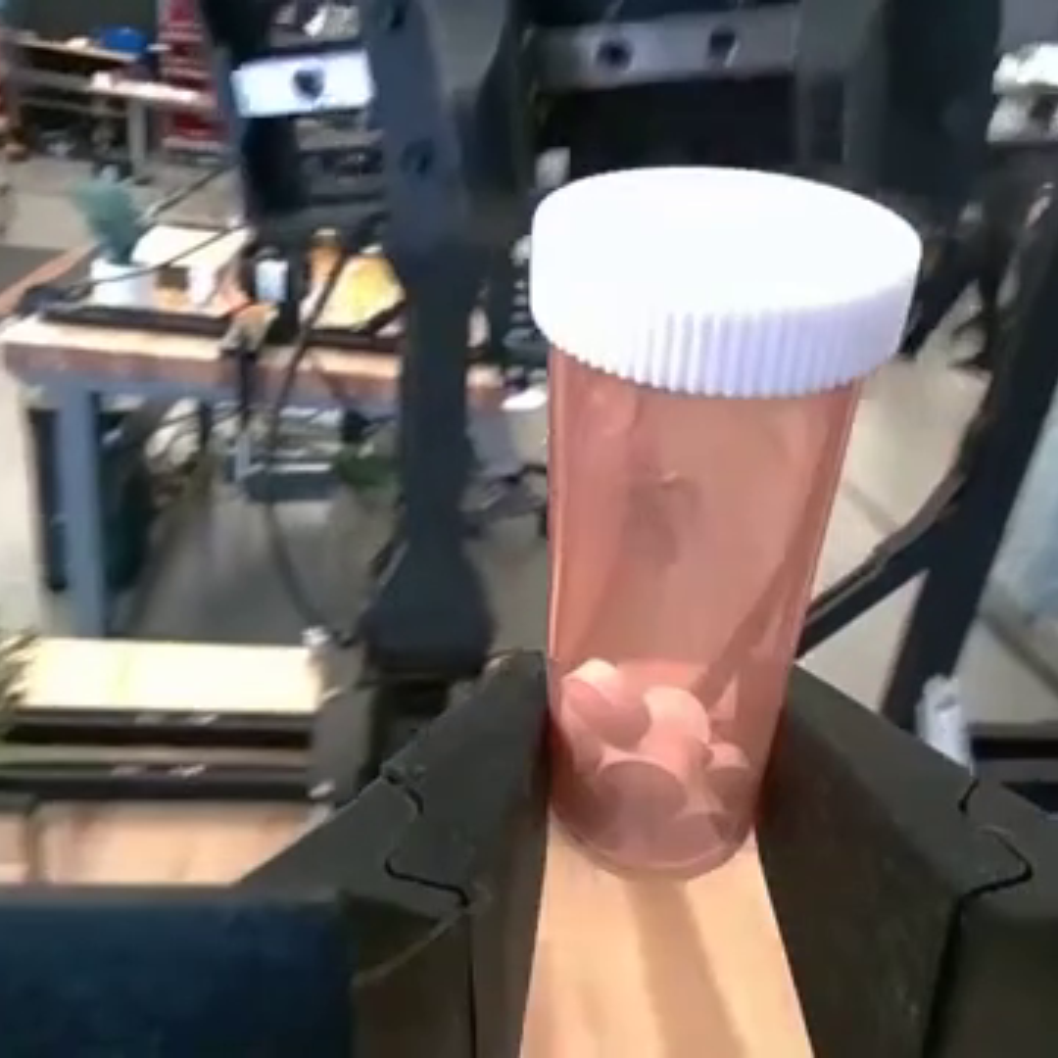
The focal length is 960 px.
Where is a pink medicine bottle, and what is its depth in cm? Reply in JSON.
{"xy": [724, 277], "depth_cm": 6.6}
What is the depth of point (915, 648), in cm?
67.5
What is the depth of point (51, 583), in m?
2.259
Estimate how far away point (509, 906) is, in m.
0.067
